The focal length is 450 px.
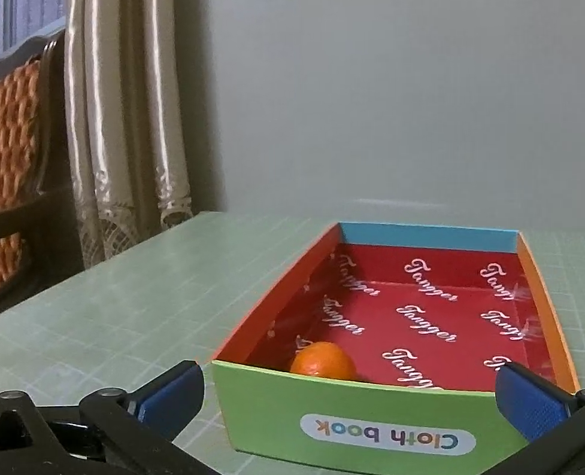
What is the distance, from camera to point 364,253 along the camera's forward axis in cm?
40.6

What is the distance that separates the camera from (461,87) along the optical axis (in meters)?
0.563

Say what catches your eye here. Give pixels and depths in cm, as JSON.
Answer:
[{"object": "box", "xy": [351, 434], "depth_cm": 18.3}, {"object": "orange", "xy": [323, 360], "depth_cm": 23.6}]

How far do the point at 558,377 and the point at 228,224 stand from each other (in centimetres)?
53.3

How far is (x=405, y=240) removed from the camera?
0.391 meters

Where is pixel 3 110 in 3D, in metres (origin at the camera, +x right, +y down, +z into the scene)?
(-0.666, -0.289, 0.836)

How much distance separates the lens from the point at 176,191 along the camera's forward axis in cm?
75.3

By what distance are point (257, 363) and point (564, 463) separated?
0.198 metres

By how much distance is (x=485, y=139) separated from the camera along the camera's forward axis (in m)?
0.567

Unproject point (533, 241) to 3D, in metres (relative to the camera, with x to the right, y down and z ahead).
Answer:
(0.290, 0.003, 0.487)

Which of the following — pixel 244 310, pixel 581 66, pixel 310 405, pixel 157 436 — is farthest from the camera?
pixel 581 66

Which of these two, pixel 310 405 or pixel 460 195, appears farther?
pixel 460 195

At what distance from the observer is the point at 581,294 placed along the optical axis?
347 mm

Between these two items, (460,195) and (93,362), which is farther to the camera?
(460,195)

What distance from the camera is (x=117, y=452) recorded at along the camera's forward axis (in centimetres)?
7.5

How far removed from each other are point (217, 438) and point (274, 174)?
55.5 centimetres

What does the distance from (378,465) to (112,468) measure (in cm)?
15.5

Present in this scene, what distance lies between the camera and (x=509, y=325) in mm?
310
